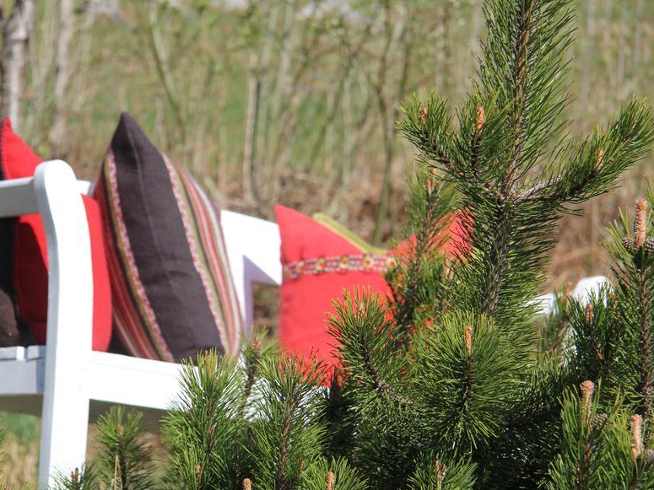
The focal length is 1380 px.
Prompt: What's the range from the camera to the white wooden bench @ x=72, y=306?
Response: About 7.9 ft.

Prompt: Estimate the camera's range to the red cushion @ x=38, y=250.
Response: About 8.8 ft.

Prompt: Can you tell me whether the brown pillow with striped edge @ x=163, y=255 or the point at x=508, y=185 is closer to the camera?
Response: The point at x=508, y=185.

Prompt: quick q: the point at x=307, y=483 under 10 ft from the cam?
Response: Yes.

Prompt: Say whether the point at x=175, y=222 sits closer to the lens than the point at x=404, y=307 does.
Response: No.

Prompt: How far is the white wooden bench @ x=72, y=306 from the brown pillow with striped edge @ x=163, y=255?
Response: About 1.0 ft.

